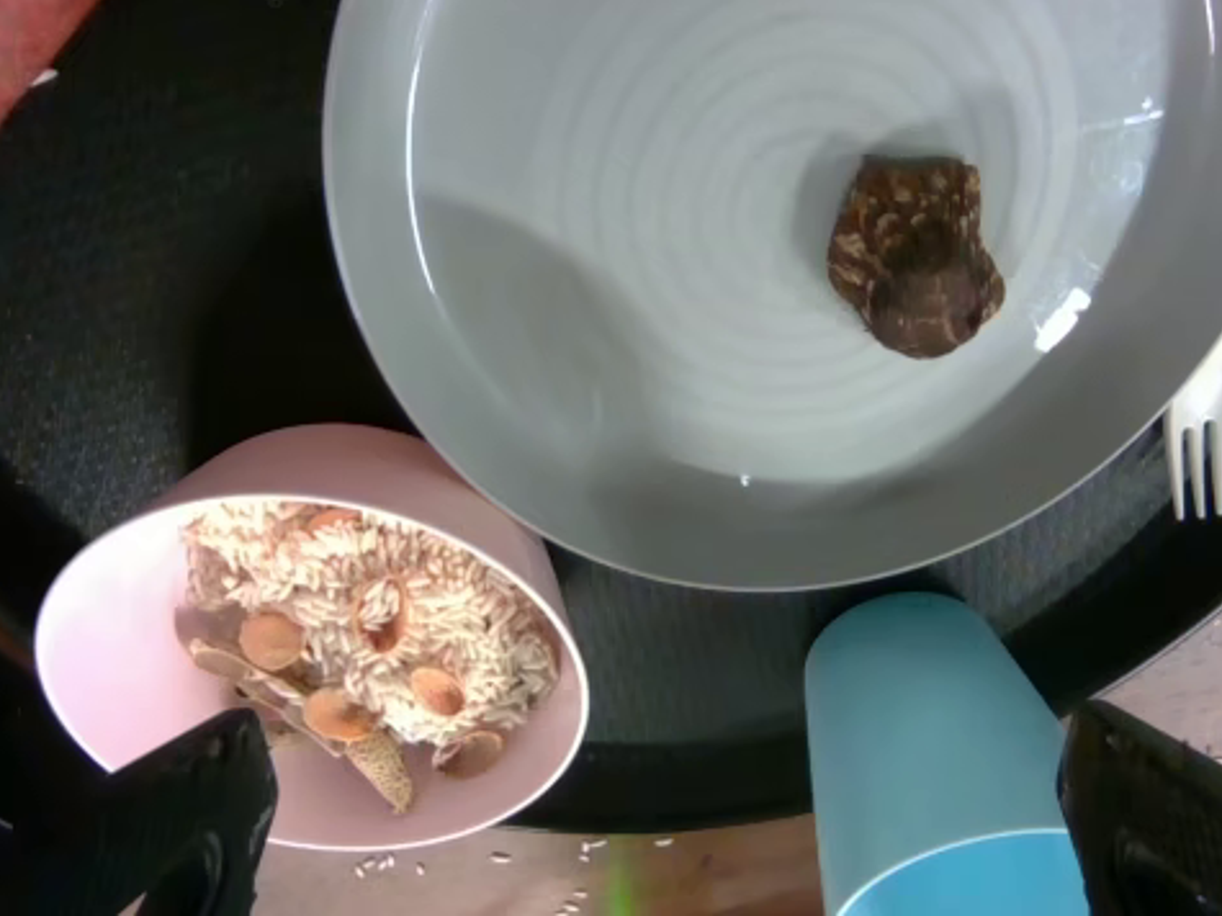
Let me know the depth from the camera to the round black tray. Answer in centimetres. 18.6 cm
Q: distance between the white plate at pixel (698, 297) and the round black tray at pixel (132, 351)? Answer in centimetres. 12.7 cm
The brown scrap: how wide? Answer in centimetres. 3.0 cm
